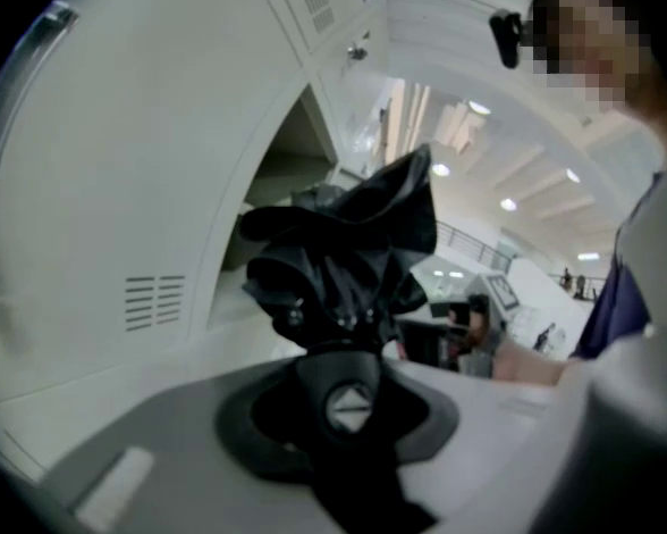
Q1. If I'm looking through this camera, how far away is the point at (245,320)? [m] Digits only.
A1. 0.310

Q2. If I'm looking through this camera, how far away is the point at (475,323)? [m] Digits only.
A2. 0.156

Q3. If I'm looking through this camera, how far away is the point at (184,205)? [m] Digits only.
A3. 0.130

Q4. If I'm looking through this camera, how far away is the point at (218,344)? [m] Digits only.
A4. 0.250

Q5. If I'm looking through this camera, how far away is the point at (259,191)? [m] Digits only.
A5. 0.525

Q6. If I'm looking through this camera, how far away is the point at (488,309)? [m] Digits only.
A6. 0.153

